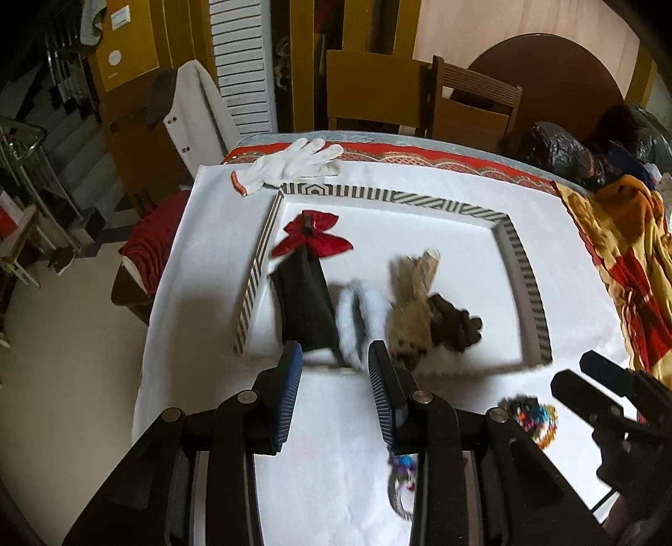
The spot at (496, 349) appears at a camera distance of 24.5 cm.
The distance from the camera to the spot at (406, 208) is 33.2 cm.
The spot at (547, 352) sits 20.9 cm from the camera.
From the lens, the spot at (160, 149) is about 65.2 cm away.
